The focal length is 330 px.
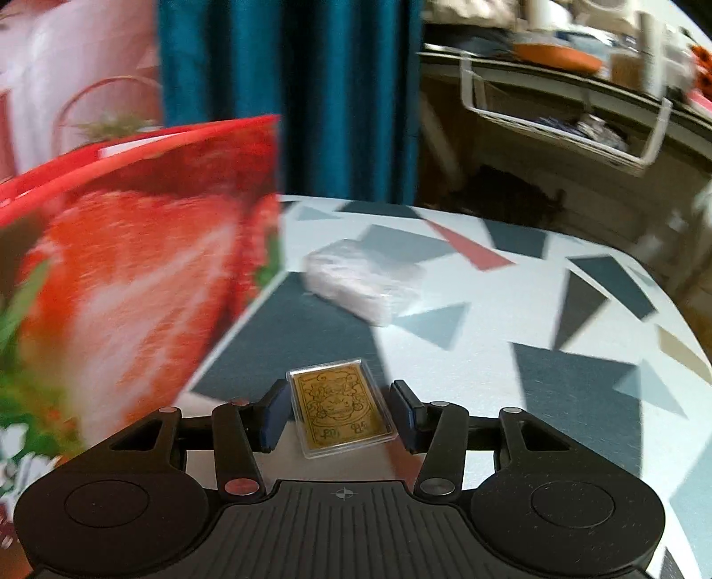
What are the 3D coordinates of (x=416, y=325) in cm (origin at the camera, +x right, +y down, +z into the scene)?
(5.3, 1.0, 22.9)

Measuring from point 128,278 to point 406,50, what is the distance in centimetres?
60.8

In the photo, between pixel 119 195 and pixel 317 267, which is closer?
pixel 119 195

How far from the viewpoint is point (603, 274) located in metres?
0.308

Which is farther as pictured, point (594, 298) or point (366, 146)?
point (366, 146)

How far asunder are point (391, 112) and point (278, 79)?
0.719 ft

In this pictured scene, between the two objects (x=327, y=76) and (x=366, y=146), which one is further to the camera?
(x=366, y=146)

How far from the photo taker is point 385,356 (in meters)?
0.204

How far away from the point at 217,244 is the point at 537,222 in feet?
2.749

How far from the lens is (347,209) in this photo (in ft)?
1.402

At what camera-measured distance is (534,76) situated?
0.374m

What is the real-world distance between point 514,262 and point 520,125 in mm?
305

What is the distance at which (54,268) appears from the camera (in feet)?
0.270

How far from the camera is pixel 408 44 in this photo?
450 millimetres

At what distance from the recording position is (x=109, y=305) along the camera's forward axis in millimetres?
112

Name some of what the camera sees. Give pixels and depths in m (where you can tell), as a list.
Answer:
- patterned tablecloth (534, 312): 0.243 m
- white wrapped pack (365, 281): 0.236 m
- clear case (341, 408)

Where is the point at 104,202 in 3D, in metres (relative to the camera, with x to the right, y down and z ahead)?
(-0.089, -0.042, 0.098)

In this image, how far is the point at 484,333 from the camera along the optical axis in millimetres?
221
